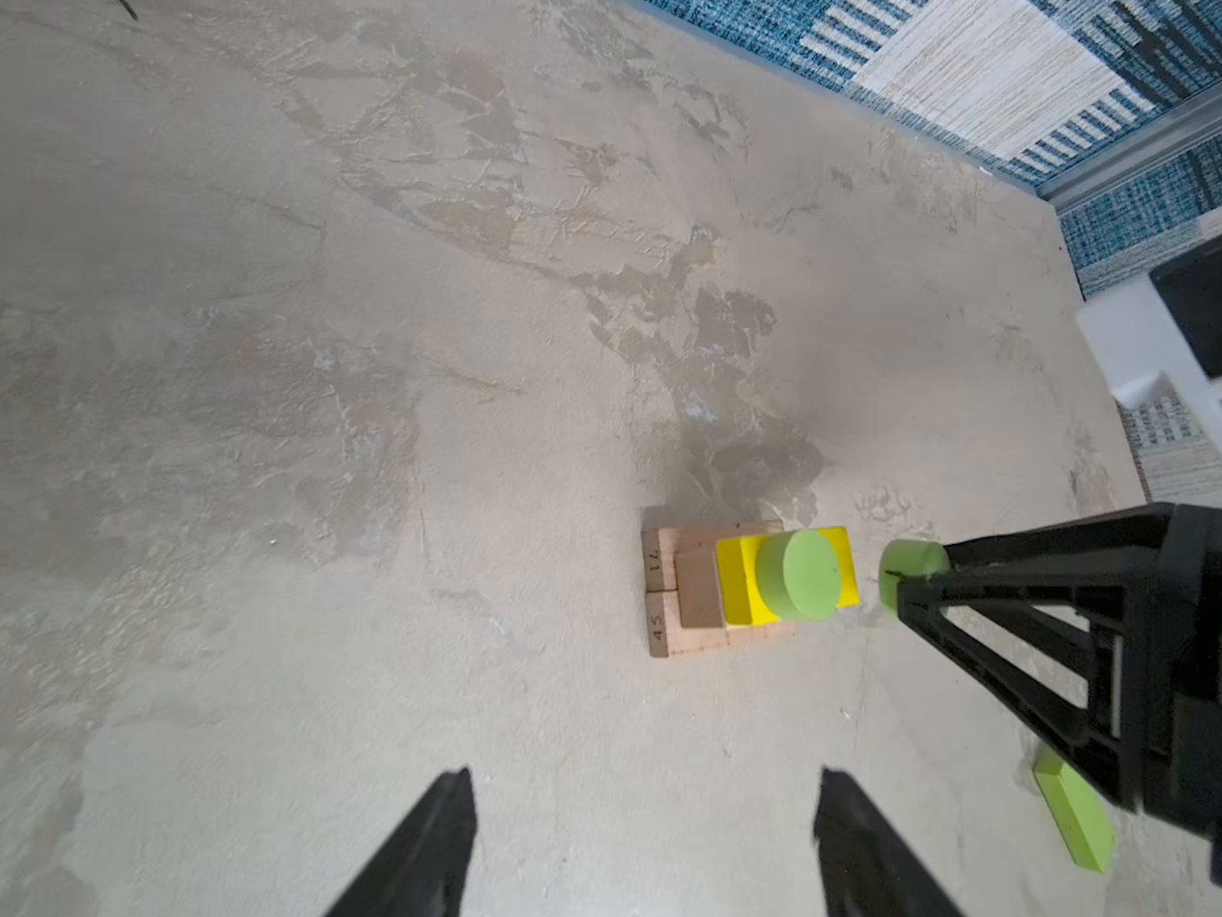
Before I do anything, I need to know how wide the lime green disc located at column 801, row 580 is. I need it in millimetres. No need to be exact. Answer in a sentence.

For the lime green disc located at column 801, row 580, the width is 33 millimetres.

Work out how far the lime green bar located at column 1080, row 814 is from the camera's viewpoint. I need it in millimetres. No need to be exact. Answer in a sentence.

The z-distance from the camera to the lime green bar located at column 1080, row 814 is 365 millimetres.

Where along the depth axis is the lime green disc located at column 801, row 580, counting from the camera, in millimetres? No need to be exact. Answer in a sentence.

The lime green disc located at column 801, row 580 has a depth from the camera of 214 millimetres.

